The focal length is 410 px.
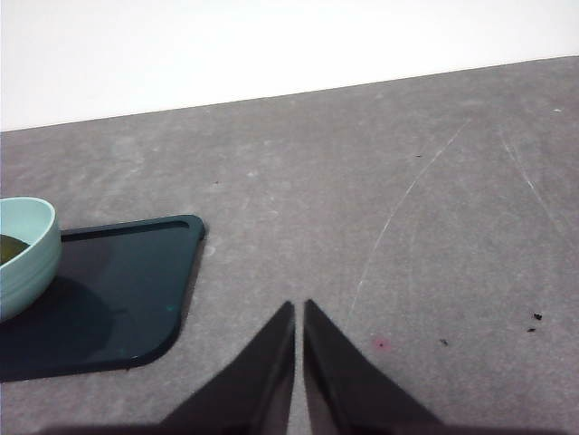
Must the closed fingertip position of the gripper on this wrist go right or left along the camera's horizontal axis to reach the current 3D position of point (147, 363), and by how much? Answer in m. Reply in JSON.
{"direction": "left", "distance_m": 0.095}

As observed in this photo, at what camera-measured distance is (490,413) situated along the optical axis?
208mm

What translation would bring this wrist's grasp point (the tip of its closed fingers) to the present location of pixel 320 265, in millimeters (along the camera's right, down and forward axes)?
(18, 9, 195)

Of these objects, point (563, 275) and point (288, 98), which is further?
point (288, 98)

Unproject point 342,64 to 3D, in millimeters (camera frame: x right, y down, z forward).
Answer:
(76, -251, 679)

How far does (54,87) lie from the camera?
0.681m

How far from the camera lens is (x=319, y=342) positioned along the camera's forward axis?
94 mm

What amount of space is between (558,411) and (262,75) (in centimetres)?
61.4

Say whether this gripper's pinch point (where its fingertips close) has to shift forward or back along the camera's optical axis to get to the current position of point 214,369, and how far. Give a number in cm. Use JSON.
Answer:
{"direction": "forward", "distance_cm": 12.8}

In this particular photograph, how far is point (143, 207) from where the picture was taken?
0.430 metres

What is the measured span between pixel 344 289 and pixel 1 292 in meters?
0.229

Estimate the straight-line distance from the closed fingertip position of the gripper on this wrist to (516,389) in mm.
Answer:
162

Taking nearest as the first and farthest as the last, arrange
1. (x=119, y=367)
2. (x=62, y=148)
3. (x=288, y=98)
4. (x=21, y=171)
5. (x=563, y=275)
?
(x=119, y=367) → (x=563, y=275) → (x=21, y=171) → (x=62, y=148) → (x=288, y=98)

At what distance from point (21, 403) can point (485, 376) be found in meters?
0.272

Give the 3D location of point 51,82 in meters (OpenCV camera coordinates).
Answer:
(-0.406, -0.220, 0.677)

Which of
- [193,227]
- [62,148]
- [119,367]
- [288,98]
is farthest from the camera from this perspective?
[288,98]

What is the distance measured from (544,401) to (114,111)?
28.26 inches

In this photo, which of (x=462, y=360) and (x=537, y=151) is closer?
(x=462, y=360)

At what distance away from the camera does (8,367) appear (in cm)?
26.3

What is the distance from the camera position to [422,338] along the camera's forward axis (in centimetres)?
25.1

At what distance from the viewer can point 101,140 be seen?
611mm

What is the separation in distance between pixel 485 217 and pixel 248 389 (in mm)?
319

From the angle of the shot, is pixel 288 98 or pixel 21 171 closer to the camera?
pixel 21 171

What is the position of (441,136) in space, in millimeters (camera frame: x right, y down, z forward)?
(173, -95, 489)

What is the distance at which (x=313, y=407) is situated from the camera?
105 mm

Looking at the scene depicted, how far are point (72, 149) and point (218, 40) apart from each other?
0.912 ft

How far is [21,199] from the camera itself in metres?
0.332
